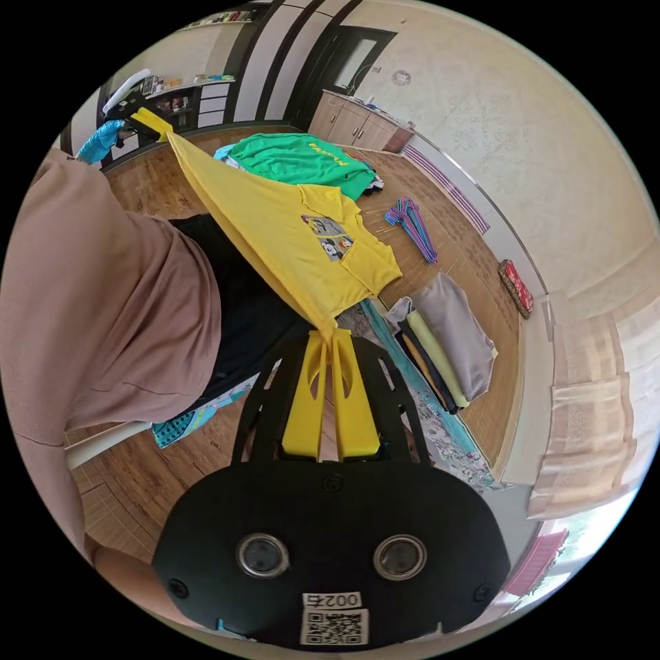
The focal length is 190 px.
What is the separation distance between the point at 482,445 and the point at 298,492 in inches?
38.56

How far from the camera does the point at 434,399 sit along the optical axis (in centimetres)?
60.6

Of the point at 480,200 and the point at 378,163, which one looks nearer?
the point at 378,163

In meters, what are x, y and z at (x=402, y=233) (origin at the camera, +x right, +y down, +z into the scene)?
(0.332, -0.464, 0.786)

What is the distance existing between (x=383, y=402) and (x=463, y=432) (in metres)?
0.82

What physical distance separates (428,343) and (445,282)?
0.21 m

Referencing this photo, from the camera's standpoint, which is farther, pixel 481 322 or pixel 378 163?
pixel 378 163

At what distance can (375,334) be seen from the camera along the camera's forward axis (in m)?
0.63

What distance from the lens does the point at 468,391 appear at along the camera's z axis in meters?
0.42

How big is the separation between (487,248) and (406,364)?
1.83m

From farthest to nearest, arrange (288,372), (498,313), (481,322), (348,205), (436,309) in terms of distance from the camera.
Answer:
(498,313) > (481,322) > (348,205) > (436,309) > (288,372)

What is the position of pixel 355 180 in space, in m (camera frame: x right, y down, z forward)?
(0.112, -0.683, 0.697)

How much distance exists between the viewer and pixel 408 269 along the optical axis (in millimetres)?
704

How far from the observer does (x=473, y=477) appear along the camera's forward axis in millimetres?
698

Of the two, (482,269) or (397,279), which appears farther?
(482,269)

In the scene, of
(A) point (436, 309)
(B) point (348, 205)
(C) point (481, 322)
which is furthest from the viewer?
(C) point (481, 322)

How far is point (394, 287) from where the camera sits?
0.63 meters

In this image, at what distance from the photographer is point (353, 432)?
0.06m

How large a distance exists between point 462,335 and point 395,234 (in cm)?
54.4

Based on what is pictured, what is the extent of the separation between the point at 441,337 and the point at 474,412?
502 millimetres

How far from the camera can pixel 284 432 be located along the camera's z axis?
0.06 m

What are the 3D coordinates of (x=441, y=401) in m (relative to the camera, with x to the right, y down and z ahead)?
(0.360, 0.220, 0.546)

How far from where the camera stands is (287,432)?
0.206ft
